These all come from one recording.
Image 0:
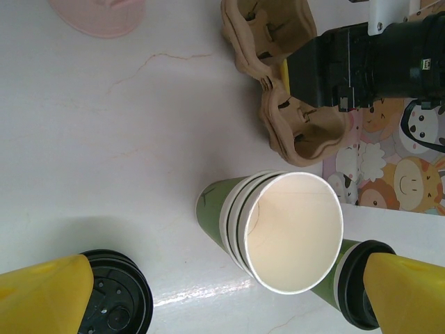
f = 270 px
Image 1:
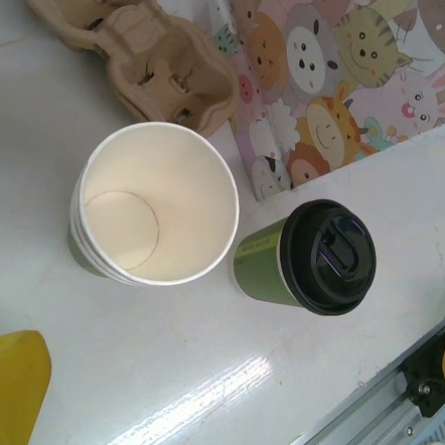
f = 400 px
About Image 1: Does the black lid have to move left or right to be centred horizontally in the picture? Left.
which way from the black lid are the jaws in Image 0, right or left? Right.
